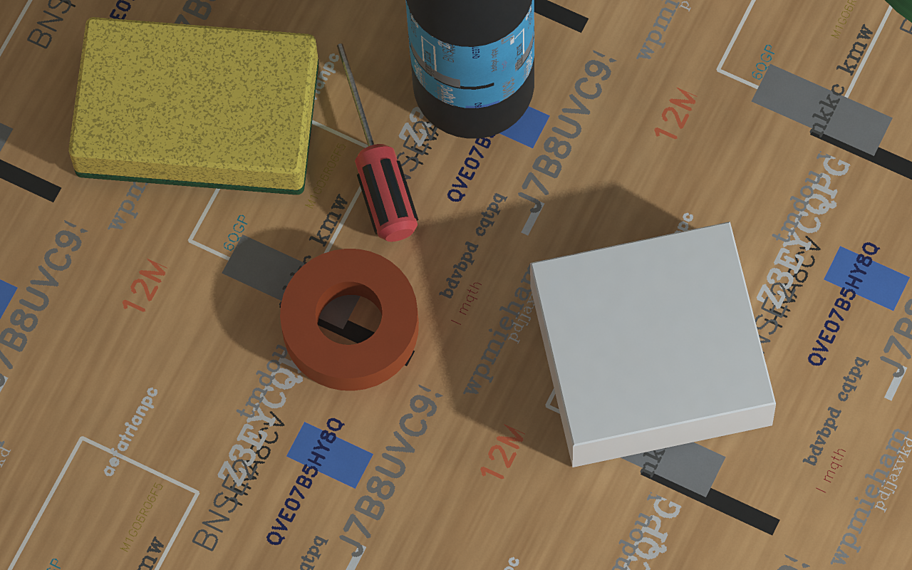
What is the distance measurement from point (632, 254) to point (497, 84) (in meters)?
0.103

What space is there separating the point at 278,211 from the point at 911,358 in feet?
1.032

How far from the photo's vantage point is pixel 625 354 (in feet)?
6.256

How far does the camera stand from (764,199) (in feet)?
6.459

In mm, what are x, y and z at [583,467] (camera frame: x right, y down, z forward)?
(60, 87, 1925)

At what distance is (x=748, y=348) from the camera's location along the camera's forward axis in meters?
1.907

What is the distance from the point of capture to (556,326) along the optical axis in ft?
6.274

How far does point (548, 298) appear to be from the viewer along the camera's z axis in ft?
6.289

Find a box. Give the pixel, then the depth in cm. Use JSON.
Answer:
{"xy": [652, 344], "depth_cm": 190.8}

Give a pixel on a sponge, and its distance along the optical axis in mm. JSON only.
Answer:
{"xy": [194, 105], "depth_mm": 1958}

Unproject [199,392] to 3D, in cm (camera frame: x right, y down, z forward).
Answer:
(-12.3, 5.2, 194.2)

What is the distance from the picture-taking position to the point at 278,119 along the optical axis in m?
1.955

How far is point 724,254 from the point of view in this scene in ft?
6.308

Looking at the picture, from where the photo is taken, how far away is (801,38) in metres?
1.997

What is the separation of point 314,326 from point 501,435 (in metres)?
0.103

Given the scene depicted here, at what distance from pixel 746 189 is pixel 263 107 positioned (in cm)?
23.8
